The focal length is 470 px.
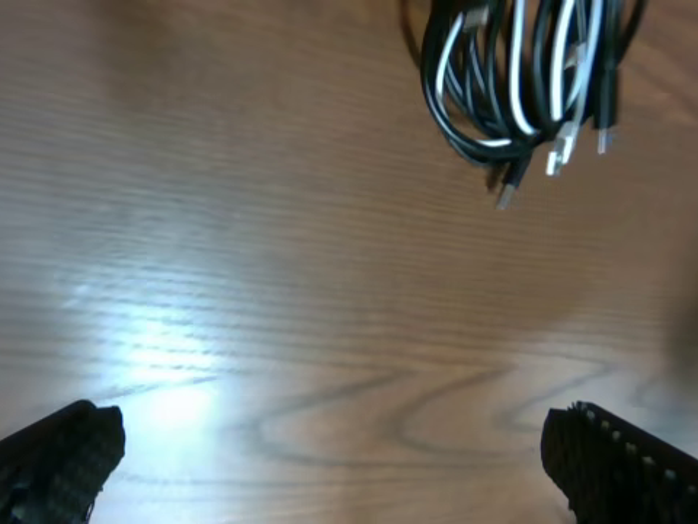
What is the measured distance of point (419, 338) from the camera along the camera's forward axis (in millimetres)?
287

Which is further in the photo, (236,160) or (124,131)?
(236,160)

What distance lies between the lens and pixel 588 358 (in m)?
0.359

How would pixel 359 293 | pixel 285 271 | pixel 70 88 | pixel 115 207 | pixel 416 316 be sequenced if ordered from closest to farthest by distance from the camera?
pixel 70 88
pixel 115 207
pixel 285 271
pixel 359 293
pixel 416 316

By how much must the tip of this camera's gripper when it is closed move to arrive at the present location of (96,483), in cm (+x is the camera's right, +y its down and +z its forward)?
(-4.8, 1.1, -0.1)

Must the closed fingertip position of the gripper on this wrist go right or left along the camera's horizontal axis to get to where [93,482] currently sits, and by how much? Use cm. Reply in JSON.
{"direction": "left", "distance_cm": 4.8}

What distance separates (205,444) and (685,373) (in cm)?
40.9

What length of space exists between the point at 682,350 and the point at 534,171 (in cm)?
25.5

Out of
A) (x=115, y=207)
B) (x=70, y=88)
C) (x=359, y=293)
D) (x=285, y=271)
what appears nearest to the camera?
(x=70, y=88)

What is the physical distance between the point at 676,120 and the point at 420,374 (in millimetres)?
224

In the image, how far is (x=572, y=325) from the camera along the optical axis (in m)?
0.336

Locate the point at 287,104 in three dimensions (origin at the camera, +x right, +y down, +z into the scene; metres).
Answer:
(-0.027, -0.068, 0.204)

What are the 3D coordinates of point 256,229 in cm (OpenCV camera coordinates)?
(-4.4, -1.5, 22.2)

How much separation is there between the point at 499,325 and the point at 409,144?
0.463ft

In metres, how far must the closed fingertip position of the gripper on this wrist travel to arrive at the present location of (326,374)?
0.180

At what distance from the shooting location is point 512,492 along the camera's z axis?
1.294ft

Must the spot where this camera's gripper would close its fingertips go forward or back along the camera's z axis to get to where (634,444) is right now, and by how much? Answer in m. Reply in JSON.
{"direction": "back", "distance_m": 0.018}

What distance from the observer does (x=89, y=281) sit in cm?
20.3

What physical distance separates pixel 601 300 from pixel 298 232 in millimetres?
233

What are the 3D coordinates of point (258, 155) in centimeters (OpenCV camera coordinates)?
(-4.0, -4.7, 20.9)

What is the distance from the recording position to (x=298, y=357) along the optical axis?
260 mm

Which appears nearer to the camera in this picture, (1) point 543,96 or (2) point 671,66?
(1) point 543,96

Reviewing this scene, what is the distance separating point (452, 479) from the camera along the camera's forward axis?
357mm

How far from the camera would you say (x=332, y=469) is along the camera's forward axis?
304 millimetres

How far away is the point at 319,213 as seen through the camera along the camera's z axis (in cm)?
23.0

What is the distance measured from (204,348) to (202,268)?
44 millimetres

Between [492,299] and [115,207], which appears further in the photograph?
[492,299]
